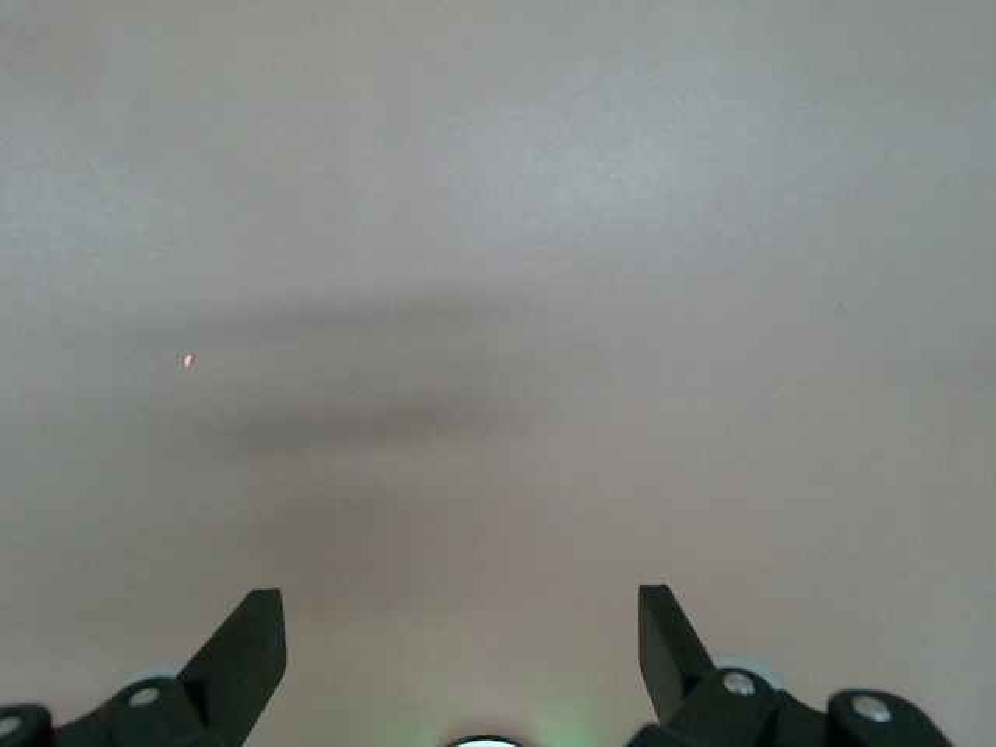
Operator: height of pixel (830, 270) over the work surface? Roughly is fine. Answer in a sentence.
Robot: Its height is 0cm.
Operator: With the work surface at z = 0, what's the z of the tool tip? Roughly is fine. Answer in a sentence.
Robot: I'd estimate 45cm.
